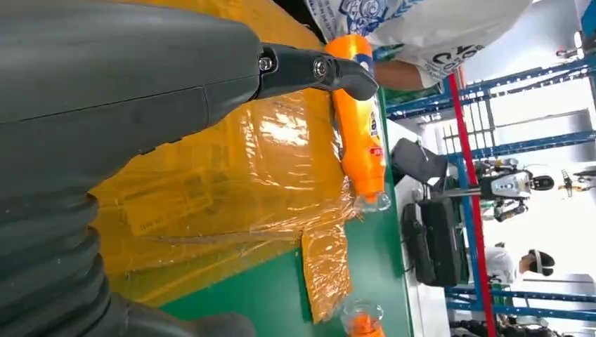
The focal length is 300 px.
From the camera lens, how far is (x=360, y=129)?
19.20 inches

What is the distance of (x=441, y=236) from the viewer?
35.03 inches

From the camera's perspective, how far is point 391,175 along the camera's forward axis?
820 millimetres

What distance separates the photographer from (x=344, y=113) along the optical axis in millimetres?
500

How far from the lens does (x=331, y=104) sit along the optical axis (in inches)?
21.54

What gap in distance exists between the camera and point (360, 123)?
0.49 meters
